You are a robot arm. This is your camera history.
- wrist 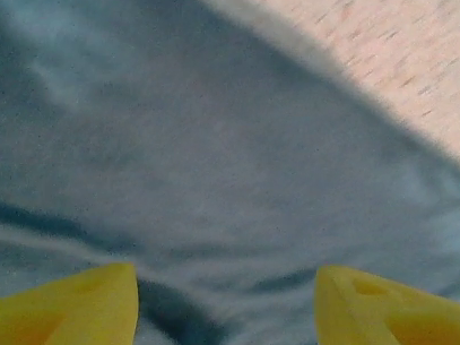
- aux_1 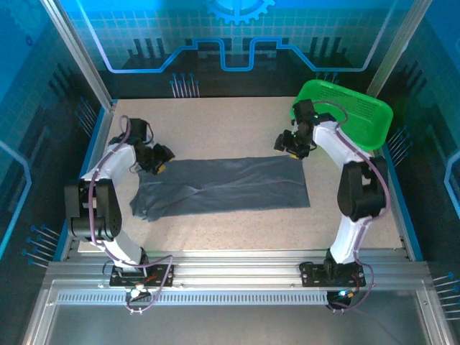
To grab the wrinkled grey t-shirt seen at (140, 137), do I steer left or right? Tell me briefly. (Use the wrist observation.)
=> Hmm, left.
